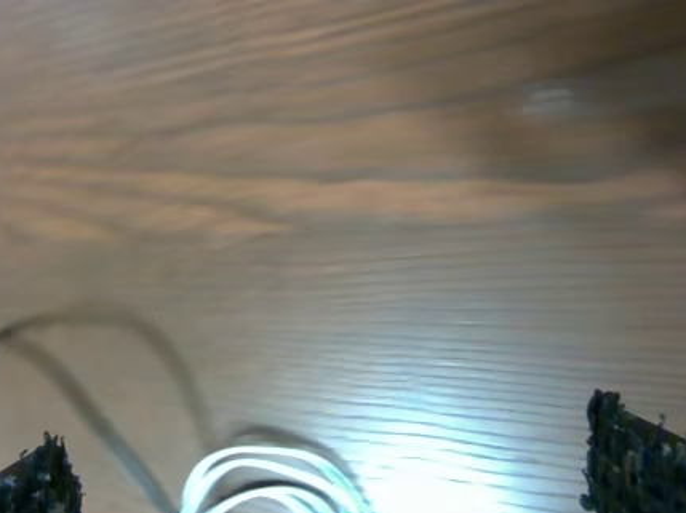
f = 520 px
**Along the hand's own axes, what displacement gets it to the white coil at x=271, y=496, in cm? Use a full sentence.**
Measured from the fingertips in the tool frame, the white coil at x=271, y=496 lies 2.1 cm left, 12.4 cm down and 11.2 cm forward.

